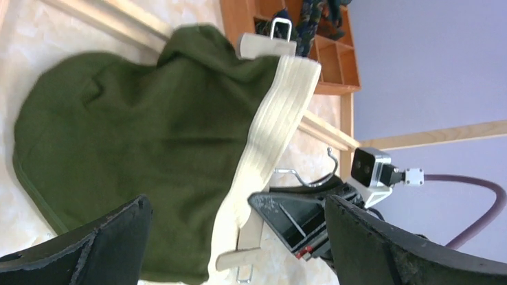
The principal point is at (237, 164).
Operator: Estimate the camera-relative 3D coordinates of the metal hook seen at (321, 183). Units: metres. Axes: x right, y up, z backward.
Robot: 0.100, -0.023, -0.357
